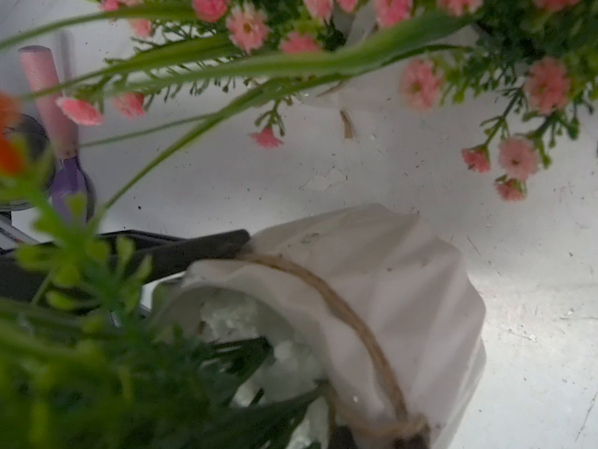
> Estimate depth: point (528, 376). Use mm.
216 mm
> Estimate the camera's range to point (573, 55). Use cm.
7.2 cm
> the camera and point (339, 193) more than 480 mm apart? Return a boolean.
false
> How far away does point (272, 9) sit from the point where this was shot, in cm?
10.9 cm
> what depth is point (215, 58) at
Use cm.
12.4 cm
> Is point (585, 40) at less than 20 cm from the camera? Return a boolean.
true
